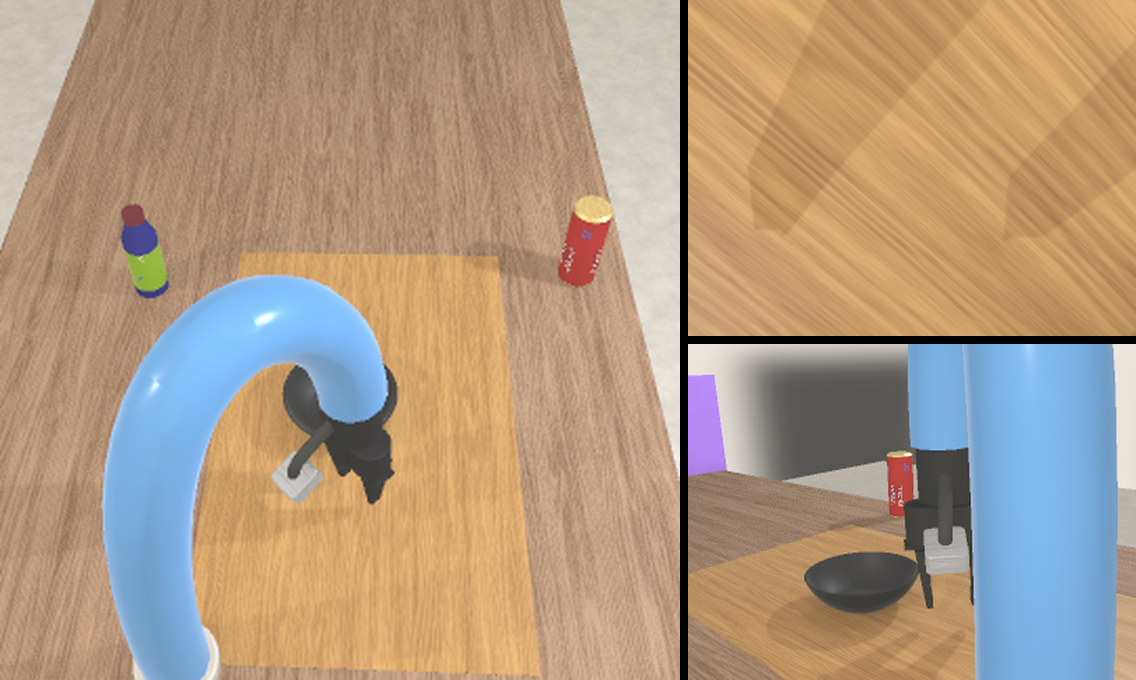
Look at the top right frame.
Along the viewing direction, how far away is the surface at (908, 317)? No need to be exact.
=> About 12 centimetres.
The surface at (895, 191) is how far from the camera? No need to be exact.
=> About 11 centimetres.
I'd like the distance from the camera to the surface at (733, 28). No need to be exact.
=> About 10 centimetres.
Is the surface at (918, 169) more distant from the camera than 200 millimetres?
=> No.
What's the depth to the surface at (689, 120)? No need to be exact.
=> About 11 centimetres.
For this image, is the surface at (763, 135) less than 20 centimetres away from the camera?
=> Yes.
